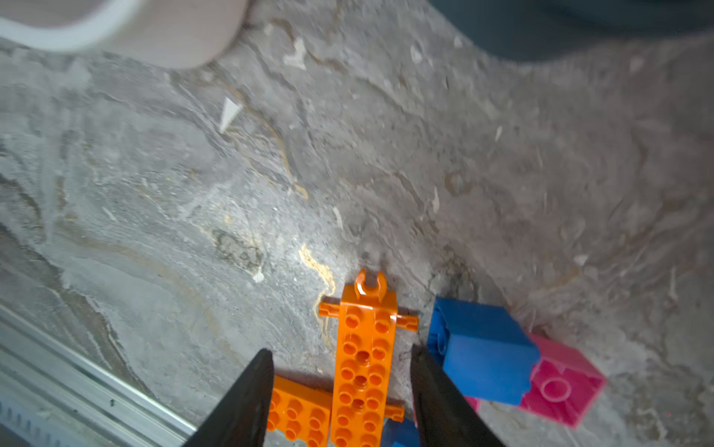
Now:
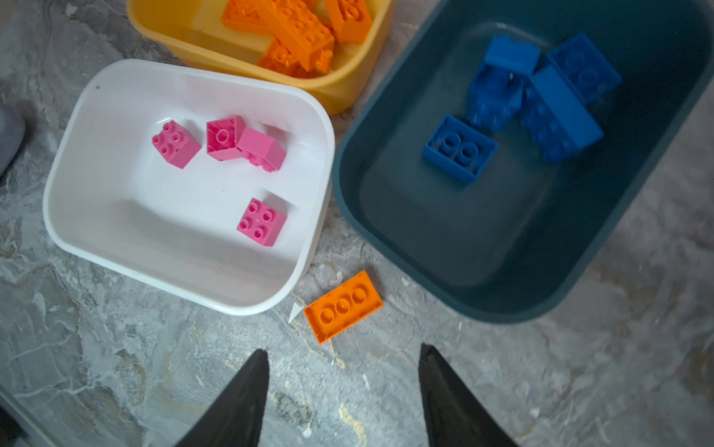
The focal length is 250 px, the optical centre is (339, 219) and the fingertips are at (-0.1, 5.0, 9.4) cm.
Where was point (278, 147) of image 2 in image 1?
out of view
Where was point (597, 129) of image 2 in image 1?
out of view
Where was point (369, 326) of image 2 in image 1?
[347, 136]
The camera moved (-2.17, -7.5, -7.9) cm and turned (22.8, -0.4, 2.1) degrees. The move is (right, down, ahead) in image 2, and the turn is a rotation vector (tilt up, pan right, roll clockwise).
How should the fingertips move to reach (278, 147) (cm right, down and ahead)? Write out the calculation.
In image 1: out of view, so can't triangulate
Depth ≈ 23.5 cm
Right of the camera ≈ -5.7 cm
Down from the camera ≈ -6.4 cm
Offset = (right, down, depth) - fingertips = (-5.7, -6.4, 23.5) - (-0.1, 5.0, 9.4) = (-5.6, -11.4, 14.1) cm
Would the fingertips close on that exact spot? no
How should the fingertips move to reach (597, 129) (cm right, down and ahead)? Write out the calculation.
In image 1: out of view, so can't triangulate
Depth ≈ 18.1 cm
Right of the camera ≈ 18.8 cm
Down from the camera ≈ -6.1 cm
Offset = (right, down, depth) - fingertips = (18.8, -6.1, 18.1) - (-0.1, 5.0, 9.4) = (18.9, -11.1, 8.7) cm
Would the fingertips close on that exact spot? no
